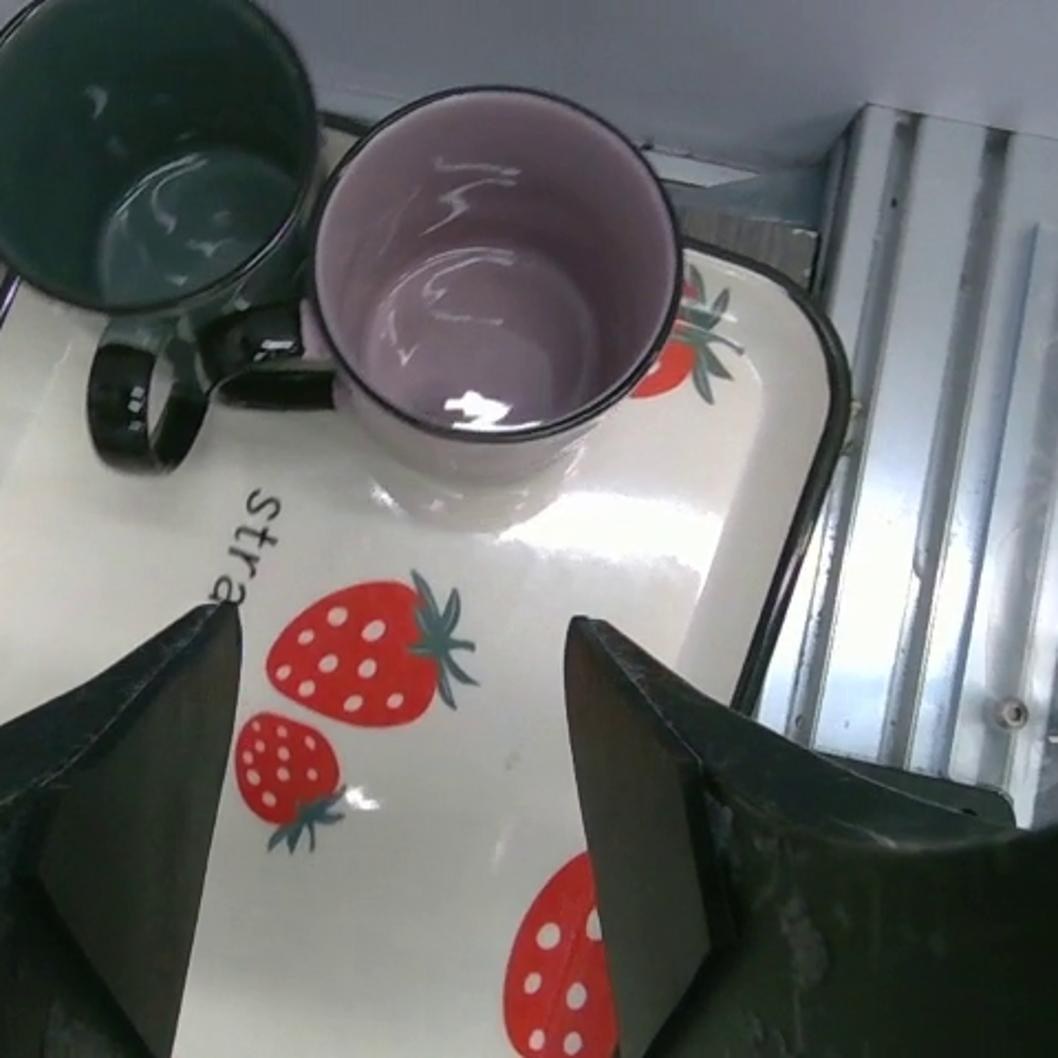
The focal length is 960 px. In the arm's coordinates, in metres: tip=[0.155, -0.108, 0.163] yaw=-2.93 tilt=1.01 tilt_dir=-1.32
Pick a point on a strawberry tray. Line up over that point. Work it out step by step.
Strawberry tray: pixel (397, 937)
Going straight down, the gripper lands at: (439, 646)
Error right in the picture ≈ -0.013 m
Error up in the picture ≈ -0.089 m
Picture right, in the arm's axes = (cos(yaw), sin(yaw)) = (cos(-2.93), sin(-2.93)) = (-0.978, -0.210)
Picture up, in the arm's axes = (-sin(yaw), cos(yaw)) = (0.210, -0.978)
Move = error right * picture right + error up * picture up = -0.013 * (-0.978, -0.210) + (-0.089) * (0.210, -0.978) = (-0.006, 0.090) m
New position = tip + move = (0.155, -0.108) + (-0.006, 0.090) = (0.149, -0.018) m
Length of the move = sqrt((-0.006)^2 + 0.090^2) = 0.090 m
Lined up already (within 0.02 m)? 0.090 >= 0.02, so no
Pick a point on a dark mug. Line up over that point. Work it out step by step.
Dark mug: pixel (137, 111)
Going straight down, the gripper lands at: (439, 646)
Error right in the picture ≈ -0.085 m
Error up in the picture ≈ 0.155 m
Picture right, in the arm's axes = (cos(yaw), sin(yaw)) = (cos(-2.93), sin(-2.93)) = (-0.978, -0.210)
Picture up, in the arm's axes = (-sin(yaw), cos(yaw)) = (0.210, -0.978)
Move = error right * picture right + error up * picture up = -0.085 * (-0.978, -0.210) + 0.155 * (0.210, -0.978) = (0.116, -0.134) m
New position = tip + move = (0.155, -0.108) + (0.116, -0.134) = (0.271, -0.242) m
Length of the move = sqrt(0.116^2 + (-0.134)^2) = 0.177 m
Lined up already (within 0.02 m)? 0.177 >= 0.02, so no
